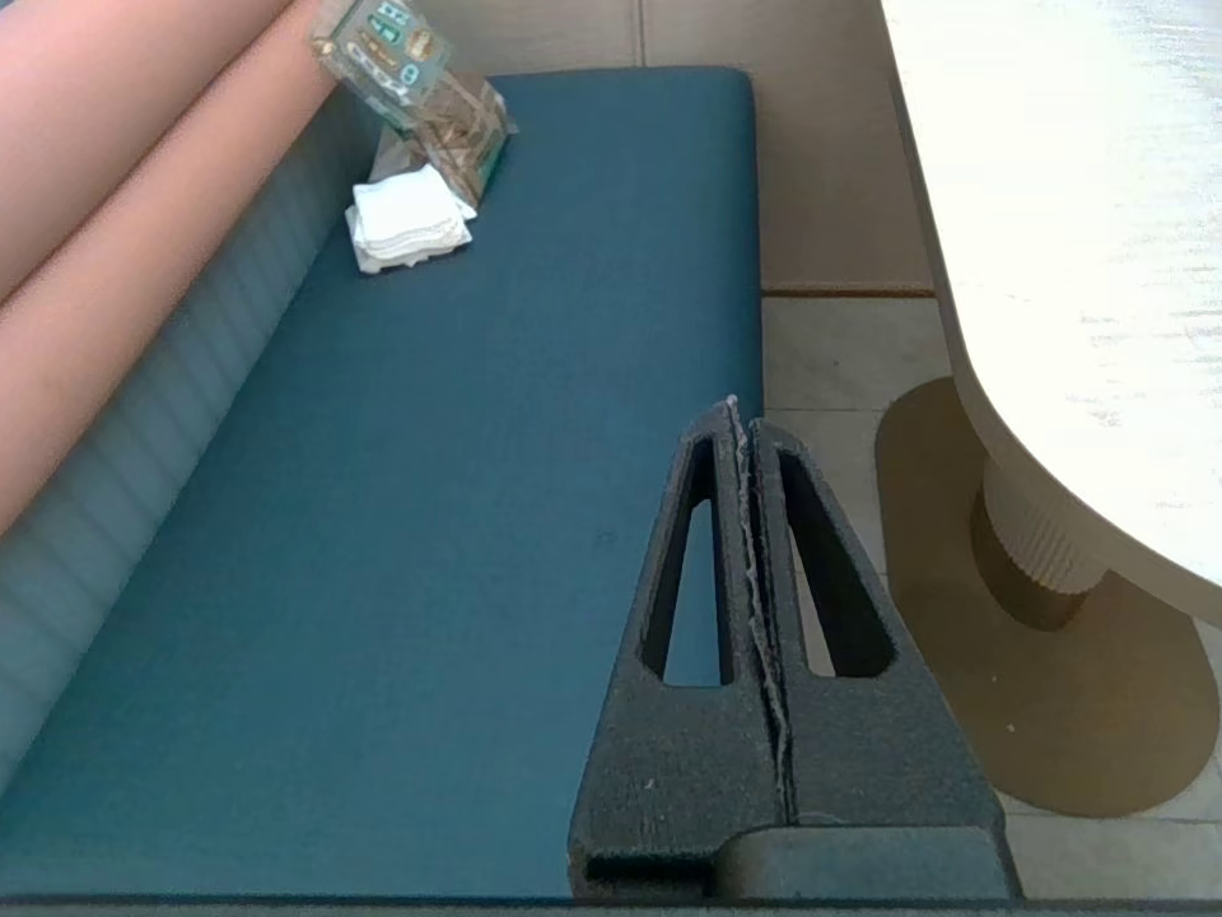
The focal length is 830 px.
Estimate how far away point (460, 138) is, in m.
1.101
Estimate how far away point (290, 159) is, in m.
1.021
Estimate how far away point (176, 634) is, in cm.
70.6
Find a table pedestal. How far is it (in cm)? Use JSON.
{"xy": [1068, 660], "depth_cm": 115.7}
